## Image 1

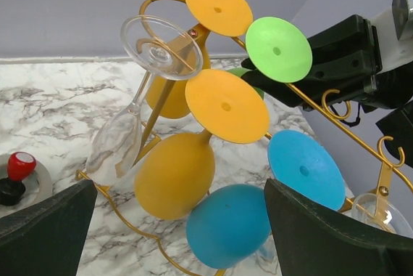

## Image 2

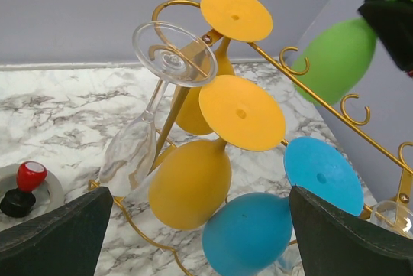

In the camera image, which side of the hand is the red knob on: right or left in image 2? left
